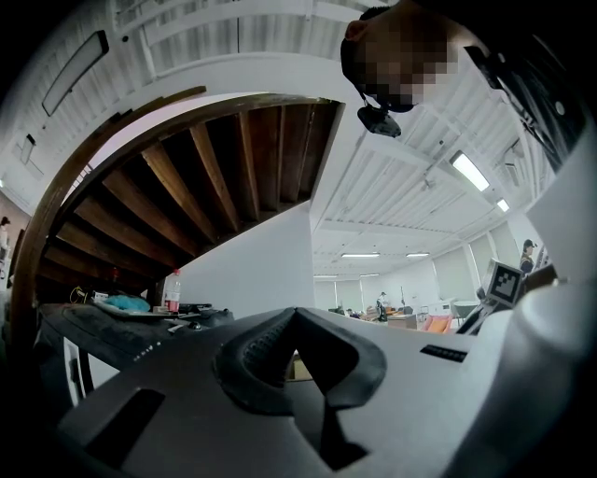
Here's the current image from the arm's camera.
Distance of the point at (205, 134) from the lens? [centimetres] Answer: Around 61.9 cm.
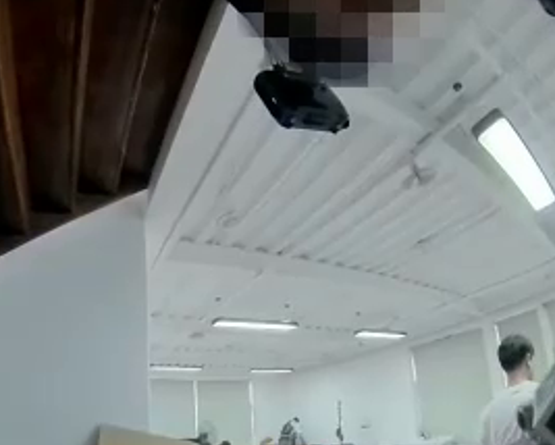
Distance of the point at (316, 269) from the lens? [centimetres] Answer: Around 342.7 cm.
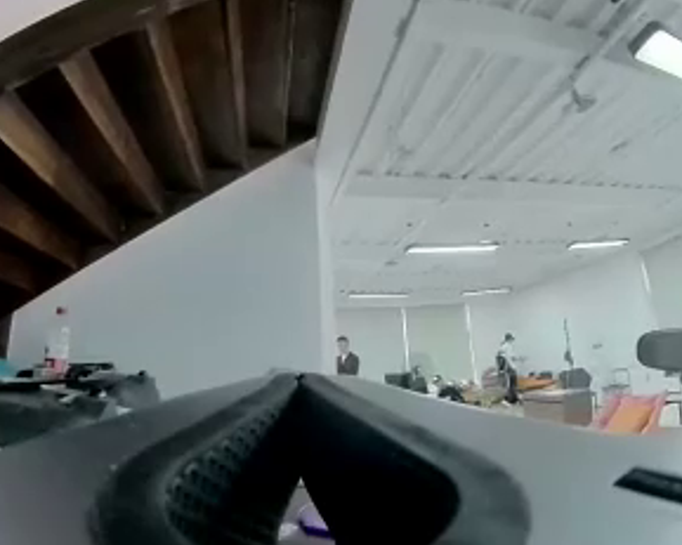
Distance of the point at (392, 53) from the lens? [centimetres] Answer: Around 131.1 cm.
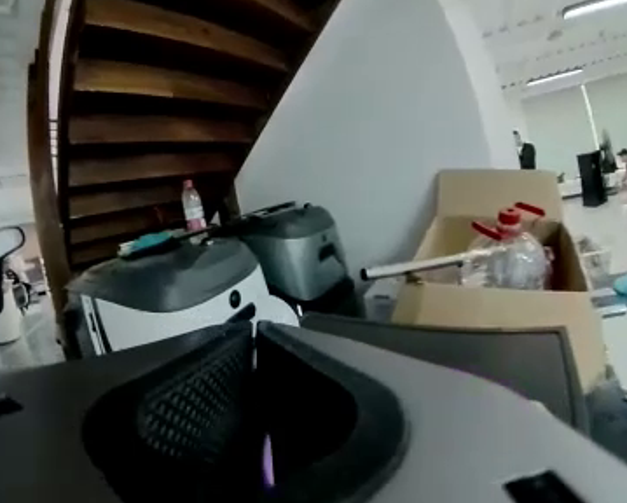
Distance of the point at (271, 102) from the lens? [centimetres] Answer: Around 148.4 cm.
